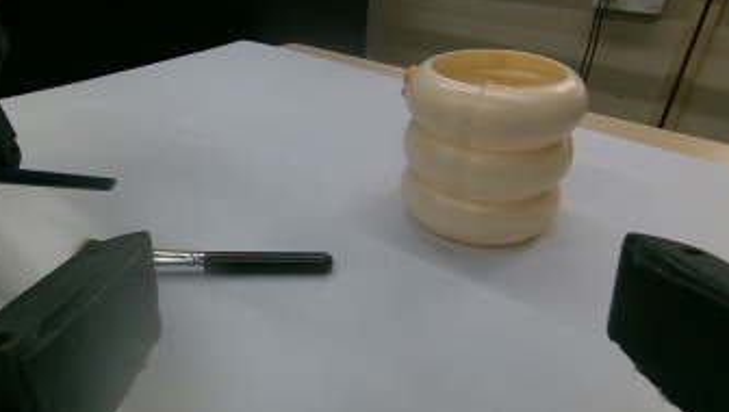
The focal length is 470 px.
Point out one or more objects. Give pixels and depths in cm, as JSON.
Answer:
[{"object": "holder", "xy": [493, 142], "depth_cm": 25.3}]

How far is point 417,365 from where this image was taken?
21.9cm

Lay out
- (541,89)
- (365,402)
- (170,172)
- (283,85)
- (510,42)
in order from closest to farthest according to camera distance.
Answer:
(365,402) → (541,89) → (170,172) → (283,85) → (510,42)

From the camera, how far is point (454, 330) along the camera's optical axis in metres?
0.238

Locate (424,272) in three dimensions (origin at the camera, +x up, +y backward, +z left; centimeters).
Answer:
(-3.9, -27.6, -3.4)

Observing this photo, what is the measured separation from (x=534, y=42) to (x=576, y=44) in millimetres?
124

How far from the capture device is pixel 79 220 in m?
0.317

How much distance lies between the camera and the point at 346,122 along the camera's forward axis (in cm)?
46.3

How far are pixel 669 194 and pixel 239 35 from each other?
1.019 meters

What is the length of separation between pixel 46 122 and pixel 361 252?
379 millimetres

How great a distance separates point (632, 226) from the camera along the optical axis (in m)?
0.318

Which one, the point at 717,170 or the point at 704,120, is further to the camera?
the point at 704,120

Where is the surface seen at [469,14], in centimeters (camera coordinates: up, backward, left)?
(63.6, -159.0, -34.6)

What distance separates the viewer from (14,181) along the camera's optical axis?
0.727 ft

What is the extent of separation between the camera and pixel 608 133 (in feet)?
1.616

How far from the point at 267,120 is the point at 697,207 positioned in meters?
0.362

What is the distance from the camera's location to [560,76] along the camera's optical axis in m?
0.278

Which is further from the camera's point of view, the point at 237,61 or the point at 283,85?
the point at 237,61
